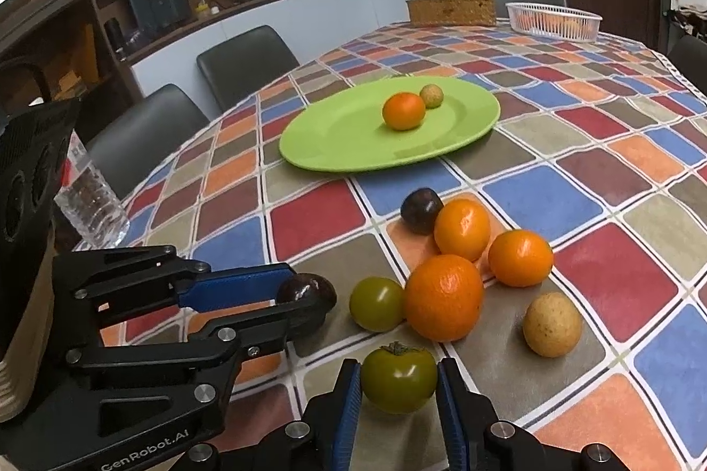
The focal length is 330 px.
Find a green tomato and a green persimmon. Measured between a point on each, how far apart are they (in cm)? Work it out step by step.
Green tomato: at (376, 303), depth ≈ 15.2 cm
Green persimmon: at (399, 379), depth ≈ 10.9 cm
Offset in the image plane ≈ 2.5 cm
Depth offset = 15.2 - 10.9 = 4.3 cm
Straight-line distance = √(offset in the image plane² + depth offset²) = √(2.5² + 4.3²) = 5.0 cm
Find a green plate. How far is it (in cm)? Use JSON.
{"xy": [340, 146], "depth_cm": 29.1}
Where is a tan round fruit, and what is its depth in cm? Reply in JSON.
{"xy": [552, 324], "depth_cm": 12.8}
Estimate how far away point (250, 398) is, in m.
0.153
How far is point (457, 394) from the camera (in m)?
0.093
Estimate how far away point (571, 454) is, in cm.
6.7
